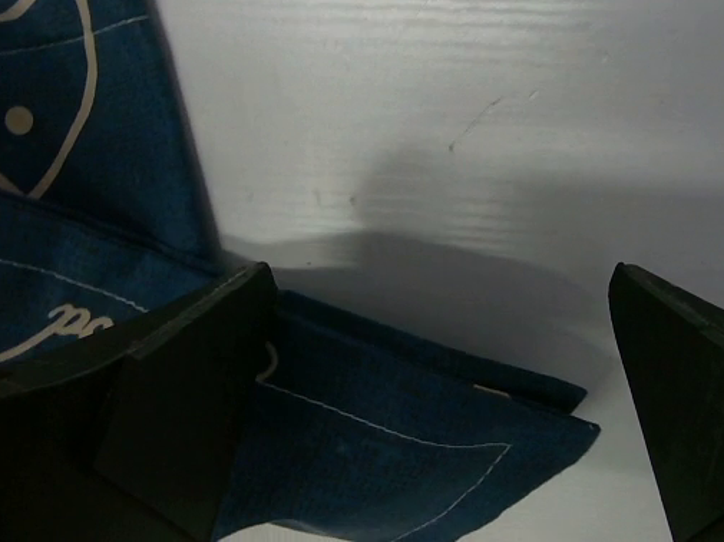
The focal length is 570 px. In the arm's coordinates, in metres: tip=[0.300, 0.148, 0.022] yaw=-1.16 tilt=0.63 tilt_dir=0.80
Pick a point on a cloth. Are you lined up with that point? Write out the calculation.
Cloth: at (380, 438)
Spot straight below the gripper: (455, 251)
Error right in the picture ≈ -0.014 m
Error up in the picture ≈ -0.046 m
Picture right, in the arm's axes = (cos(yaw), sin(yaw)) = (cos(-1.16), sin(-1.16)) = (0.399, -0.917)
Picture up, in the arm's axes = (-sin(yaw), cos(yaw)) = (0.917, 0.399)
Move = error right × picture right + error up × picture up = -0.014 × (0.399, -0.917) + (-0.046) × (0.917, 0.399) = (-0.048, -0.006) m
Goal = tip + move = (0.300, 0.148) + (-0.048, -0.006) = (0.252, 0.142) m
Length of the move = √((-0.048)² + (-0.006)²) = 0.048 m
Lined up (within 0.02 m)? 0.048 ≥ 0.02, so no
